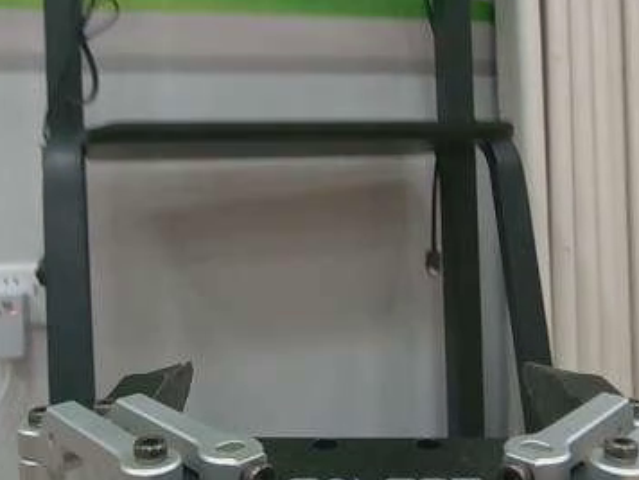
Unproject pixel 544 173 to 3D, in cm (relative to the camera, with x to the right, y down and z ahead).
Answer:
(31.9, -9.4, 99.0)

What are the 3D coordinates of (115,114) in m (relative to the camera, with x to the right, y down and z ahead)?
(-0.278, -0.172, 0.955)

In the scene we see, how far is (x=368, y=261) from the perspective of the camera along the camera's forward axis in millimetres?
1067

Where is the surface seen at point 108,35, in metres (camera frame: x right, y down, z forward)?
(-0.289, -0.280, 0.951)

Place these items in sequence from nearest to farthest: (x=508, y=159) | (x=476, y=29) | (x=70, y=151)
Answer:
1. (x=70, y=151)
2. (x=508, y=159)
3. (x=476, y=29)

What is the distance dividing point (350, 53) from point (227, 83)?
0.192 m

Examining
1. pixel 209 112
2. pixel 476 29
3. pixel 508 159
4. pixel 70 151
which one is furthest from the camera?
pixel 476 29

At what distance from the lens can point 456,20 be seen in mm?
965

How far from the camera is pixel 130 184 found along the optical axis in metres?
0.969

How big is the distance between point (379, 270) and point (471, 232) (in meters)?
0.161

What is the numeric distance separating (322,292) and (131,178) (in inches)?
12.56

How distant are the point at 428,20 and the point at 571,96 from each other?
0.811ft

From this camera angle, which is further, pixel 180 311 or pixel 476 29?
pixel 476 29

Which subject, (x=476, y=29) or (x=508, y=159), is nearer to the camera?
(x=508, y=159)

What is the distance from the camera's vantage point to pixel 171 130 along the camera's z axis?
27.16 inches

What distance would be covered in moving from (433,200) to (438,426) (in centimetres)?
36.2

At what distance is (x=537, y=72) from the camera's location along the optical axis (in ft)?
3.217

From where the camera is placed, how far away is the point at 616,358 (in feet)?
3.355

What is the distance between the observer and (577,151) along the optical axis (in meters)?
0.989

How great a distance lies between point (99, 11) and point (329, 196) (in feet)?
1.350

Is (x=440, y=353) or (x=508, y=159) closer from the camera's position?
(x=508, y=159)

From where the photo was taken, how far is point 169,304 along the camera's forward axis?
0.991 meters

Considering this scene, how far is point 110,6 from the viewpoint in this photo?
3.116 feet
